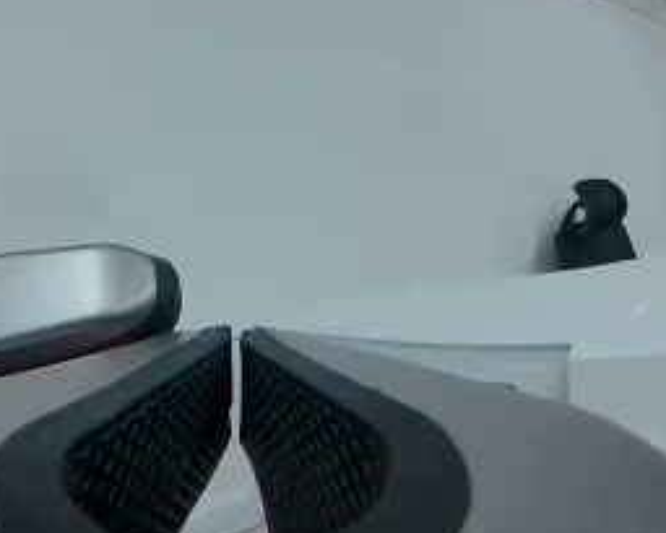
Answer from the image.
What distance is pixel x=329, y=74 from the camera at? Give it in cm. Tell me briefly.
Pixel x=329, y=74 has a depth from the camera of 92.8 cm.
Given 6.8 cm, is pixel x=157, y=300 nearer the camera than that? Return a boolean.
False
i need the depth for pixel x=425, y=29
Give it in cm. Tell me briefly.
Pixel x=425, y=29 appears at a camera distance of 110.3 cm.
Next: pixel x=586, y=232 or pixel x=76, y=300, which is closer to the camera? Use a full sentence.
Between pixel x=586, y=232 and pixel x=76, y=300, the one more in the foreground is pixel x=76, y=300.
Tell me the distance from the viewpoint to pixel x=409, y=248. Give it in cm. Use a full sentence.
From where the picture was taken, pixel x=409, y=248 is about 103.7 cm away.
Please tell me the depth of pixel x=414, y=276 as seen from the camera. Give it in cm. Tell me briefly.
The depth of pixel x=414, y=276 is 104.5 cm.
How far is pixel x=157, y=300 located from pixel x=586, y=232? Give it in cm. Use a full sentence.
Pixel x=586, y=232 lies at a distance from pixel x=157, y=300 of about 137.8 cm.
